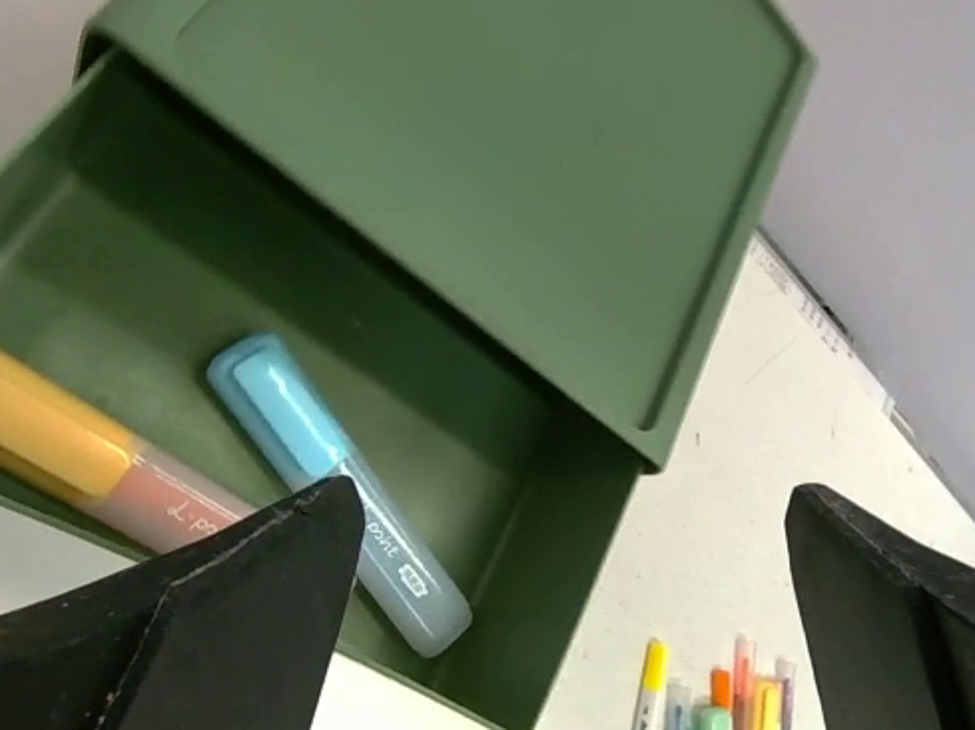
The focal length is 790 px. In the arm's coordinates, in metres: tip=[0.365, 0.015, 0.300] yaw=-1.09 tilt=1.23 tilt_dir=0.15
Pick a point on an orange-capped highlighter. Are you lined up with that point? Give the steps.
Orange-capped highlighter: at (36, 431)
Where the gripper would land if lowered vertically: (410, 516)
Offset right in the image ≈ -0.075 m
Offset up in the image ≈ 0.019 m
Image right, in the arm's axes = (cos(yaw), sin(yaw)) = (cos(-1.09), sin(-1.09)) = (0.462, -0.887)
Image up, in the arm's axes = (-sin(yaw), cos(yaw)) = (0.887, 0.462)
Move = offset right × image right + offset up × image up = -0.075 × (0.462, -0.887) + 0.019 × (0.887, 0.462) = (-0.018, 0.075) m
Target = tip + move = (0.365, 0.015) + (-0.018, 0.075) = (0.347, 0.090) m
Length of the move = √((-0.018)² + 0.075²) = 0.077 m
Lined up (within 0.02 m)? 0.077 ≥ 0.02, so no
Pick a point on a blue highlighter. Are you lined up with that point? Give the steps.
Blue highlighter: at (258, 377)
Where the gripper would land if lowered vertically: (410, 516)
Offset right in the image ≈ -0.027 m
Offset up in the image ≈ 0.040 m
Image right, in the arm's axes = (cos(yaw), sin(yaw)) = (cos(-1.09), sin(-1.09)) = (0.462, -0.887)
Image up, in the arm's axes = (-sin(yaw), cos(yaw)) = (0.887, 0.462)
Move = offset right × image right + offset up × image up = -0.027 × (0.462, -0.887) + 0.040 × (0.887, 0.462) = (0.023, 0.042) m
Target = tip + move = (0.365, 0.015) + (0.023, 0.042) = (0.388, 0.057) m
Length of the move = √(0.023² + 0.042²) = 0.048 m
Lined up (within 0.02 m)? 0.048 ≥ 0.02, so no
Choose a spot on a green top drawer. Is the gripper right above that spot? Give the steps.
Green top drawer: at (545, 112)
Where the gripper would land if lowered vertically: (410, 516)
Offset right in the image ≈ 0.033 m
Offset up in the image ≈ 0.124 m
Image right, in the arm's axes = (cos(yaw), sin(yaw)) = (cos(-1.09), sin(-1.09)) = (0.462, -0.887)
Image up, in the arm's axes = (-sin(yaw), cos(yaw)) = (0.887, 0.462)
Move = offset right × image right + offset up × image up = 0.033 × (0.462, -0.887) + 0.124 × (0.887, 0.462) = (0.125, 0.028) m
Target = tip + move = (0.365, 0.015) + (0.125, 0.028) = (0.490, 0.043) m
Length of the move = √(0.125² + 0.028²) = 0.128 m
Lined up (within 0.02 m)? 0.128 ≥ 0.02, so no
